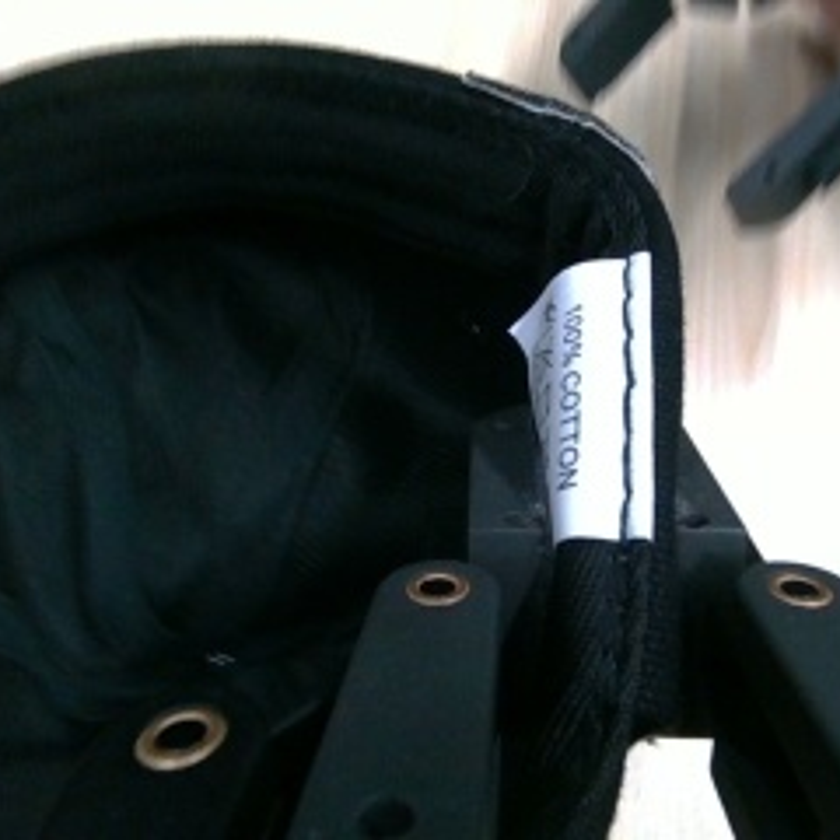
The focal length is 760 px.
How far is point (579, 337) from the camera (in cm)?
9.1
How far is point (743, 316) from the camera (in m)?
0.246
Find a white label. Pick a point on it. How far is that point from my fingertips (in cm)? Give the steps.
Where the fingertips would meet: at (569, 470), depth ~ 11.4 cm
White label: at (582, 334), depth ~ 9.1 cm
Ahead = object depth - fingertip depth = 9.1 - 11.4 = -2.3 cm
Right of the fingertips ~ 0.0 cm
Down from the fingertips ~ -1.8 cm
Straight-line distance = sqrt(ahead**2 + right**2 + down**2) = sqrt((-2.3)**2 + 0.0**2 + (-1.8)**2) = 2.9 cm
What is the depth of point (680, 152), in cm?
27.3
